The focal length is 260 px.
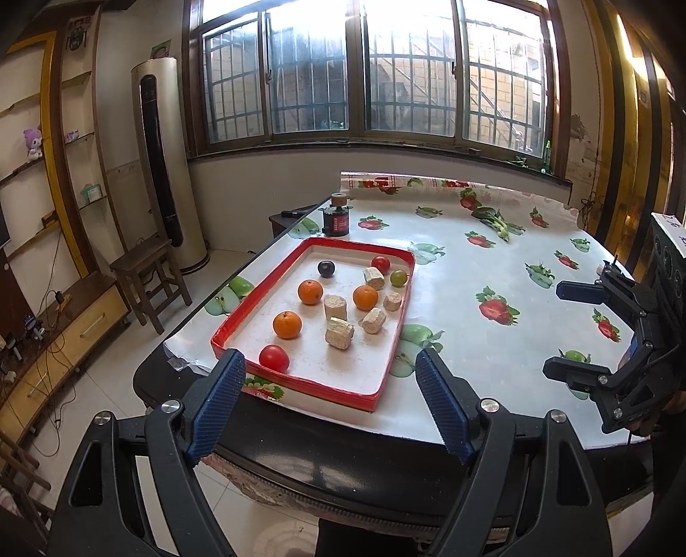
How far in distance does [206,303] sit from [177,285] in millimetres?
1619

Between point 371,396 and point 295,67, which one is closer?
point 371,396

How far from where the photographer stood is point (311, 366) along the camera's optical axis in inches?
11.54

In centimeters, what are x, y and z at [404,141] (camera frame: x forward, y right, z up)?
(142.3, 46.3, 86.1)

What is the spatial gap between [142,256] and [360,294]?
1.465m

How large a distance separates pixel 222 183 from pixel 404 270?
6.100 ft

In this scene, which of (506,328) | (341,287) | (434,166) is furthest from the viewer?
(434,166)

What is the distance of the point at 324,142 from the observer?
1512 mm

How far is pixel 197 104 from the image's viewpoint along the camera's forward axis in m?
1.606

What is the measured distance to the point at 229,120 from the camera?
180.0 cm

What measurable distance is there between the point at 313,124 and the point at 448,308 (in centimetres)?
174.2

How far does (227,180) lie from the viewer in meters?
1.832

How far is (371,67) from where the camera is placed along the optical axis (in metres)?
1.282

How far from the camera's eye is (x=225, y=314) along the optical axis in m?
0.362

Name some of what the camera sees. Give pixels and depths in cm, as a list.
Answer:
- green fruit [398,278]: 40.8 cm
- dark plum [326,268]: 43.4 cm
- wooden stool [143,256]: 126.4 cm
- red-rimmed white tray [371,353]: 30.6 cm
- tall floor air conditioner [165,163]: 147.6 cm
- small dark jar [335,220]: 56.4 cm

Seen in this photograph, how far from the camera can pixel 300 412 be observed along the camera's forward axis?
0.235 metres

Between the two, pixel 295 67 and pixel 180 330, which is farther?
pixel 295 67

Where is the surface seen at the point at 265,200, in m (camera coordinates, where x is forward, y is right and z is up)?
(1.844, -0.473, 0.591)
